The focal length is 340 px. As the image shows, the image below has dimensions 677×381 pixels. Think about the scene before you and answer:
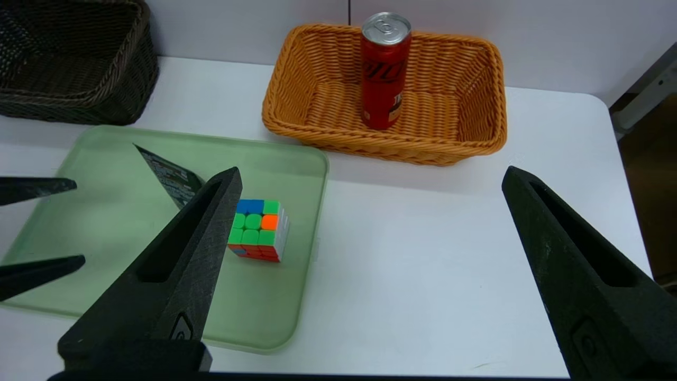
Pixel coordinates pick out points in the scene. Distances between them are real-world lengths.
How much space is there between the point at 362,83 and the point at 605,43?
1.112 ft

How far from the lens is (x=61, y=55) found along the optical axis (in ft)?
1.954

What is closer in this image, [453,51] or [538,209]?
[538,209]

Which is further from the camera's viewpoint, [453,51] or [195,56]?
[195,56]

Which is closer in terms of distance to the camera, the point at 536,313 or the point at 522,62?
the point at 536,313

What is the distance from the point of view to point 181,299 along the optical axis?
0.241 feet

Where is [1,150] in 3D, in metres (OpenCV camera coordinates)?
(-0.515, -0.065, 0.516)

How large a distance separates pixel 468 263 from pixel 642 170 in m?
1.421

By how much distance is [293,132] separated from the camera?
16.17 inches

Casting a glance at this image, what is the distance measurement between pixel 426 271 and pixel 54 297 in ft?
1.468

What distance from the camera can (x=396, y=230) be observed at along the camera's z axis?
1.443 feet

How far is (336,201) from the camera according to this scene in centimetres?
46.1

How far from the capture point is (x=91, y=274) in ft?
1.378

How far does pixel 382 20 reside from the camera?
386mm

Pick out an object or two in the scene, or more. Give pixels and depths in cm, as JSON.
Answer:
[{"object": "puzzle cube", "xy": [257, 230], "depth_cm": 38.1}, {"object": "red can", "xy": [385, 72], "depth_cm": 40.4}]

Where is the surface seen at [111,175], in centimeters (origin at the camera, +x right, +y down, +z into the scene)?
(-32.9, -2.4, 48.8)

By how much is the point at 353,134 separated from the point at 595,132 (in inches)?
14.95

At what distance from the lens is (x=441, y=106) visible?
0.524 meters
